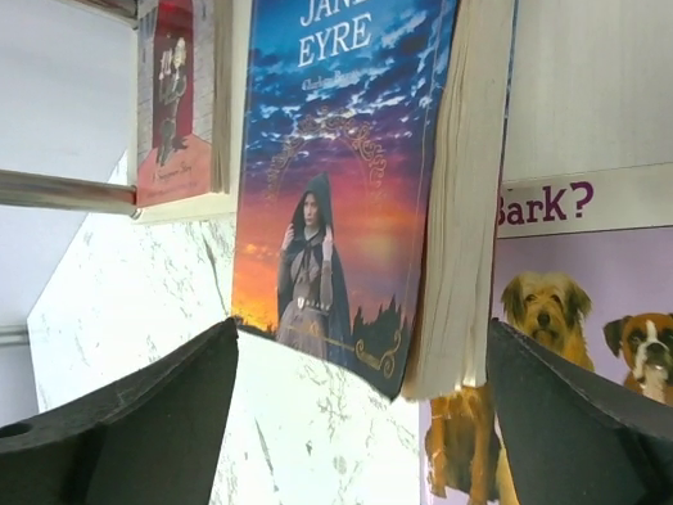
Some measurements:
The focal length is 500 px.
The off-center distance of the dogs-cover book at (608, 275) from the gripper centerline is 10.9 centimeters right.
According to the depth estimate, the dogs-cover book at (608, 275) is 22.1 centimeters from the camera.
